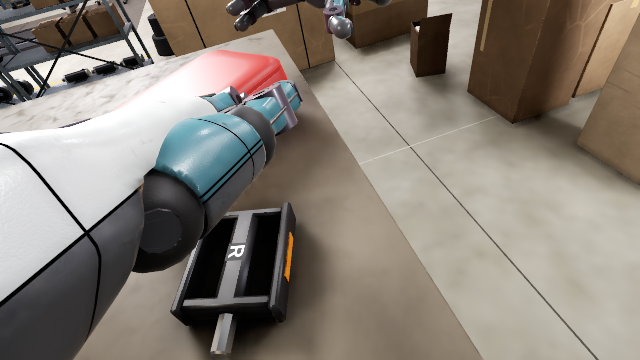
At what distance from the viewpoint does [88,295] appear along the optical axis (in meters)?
0.068

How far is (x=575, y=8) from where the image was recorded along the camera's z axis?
5.158 ft

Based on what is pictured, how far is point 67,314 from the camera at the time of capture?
6.4cm

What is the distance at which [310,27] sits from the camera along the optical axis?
9.006 ft

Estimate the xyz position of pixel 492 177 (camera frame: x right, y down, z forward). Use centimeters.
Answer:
(91.6, -1.3, 172.4)

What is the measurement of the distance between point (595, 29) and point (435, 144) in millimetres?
973

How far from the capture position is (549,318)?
121.0 cm

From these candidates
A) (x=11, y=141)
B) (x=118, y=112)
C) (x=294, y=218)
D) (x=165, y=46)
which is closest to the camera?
(x=11, y=141)

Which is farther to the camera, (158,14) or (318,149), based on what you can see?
(158,14)

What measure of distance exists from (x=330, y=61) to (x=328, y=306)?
9.878 feet

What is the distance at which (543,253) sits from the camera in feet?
4.552

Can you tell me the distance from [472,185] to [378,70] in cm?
143.2

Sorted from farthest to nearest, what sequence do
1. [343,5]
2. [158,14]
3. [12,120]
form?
[158,14], [12,120], [343,5]

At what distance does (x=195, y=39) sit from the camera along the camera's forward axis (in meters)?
2.539

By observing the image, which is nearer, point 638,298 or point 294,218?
point 294,218

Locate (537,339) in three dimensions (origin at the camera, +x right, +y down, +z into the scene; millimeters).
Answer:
(783, 574, 1169)

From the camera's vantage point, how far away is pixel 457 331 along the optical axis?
21.2 cm

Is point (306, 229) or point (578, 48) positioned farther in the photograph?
point (578, 48)

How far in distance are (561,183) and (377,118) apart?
1.122 m

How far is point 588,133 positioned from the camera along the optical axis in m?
1.695

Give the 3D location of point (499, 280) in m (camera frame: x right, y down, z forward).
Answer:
(0.740, 0.414, 1.339)

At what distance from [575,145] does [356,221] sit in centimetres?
204.1
